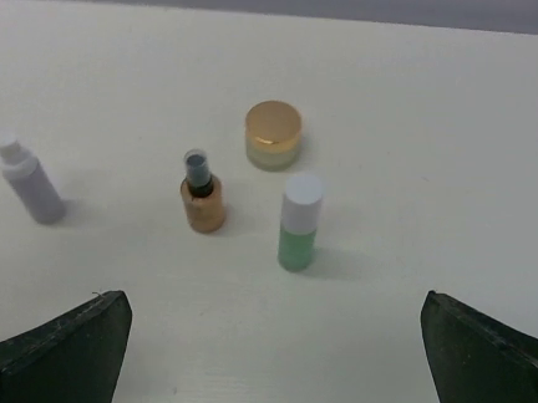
Suppose a haze effect is added that grows stronger toward the top of the picture; which of the green-white bottle at (303, 198) or the gold-lidded jar at (272, 121) looks hazier?
Answer:
the gold-lidded jar
Sweeping across the picture rightward, which of the green-white bottle at (303, 198) or the small tan bottle at (199, 189) gets touched first?
Answer:
the small tan bottle
If the green-white bottle at (303, 198) were nudged slightly leftward in the image, would it get farther sideways from the small tan bottle at (199, 189)?
Answer:
no
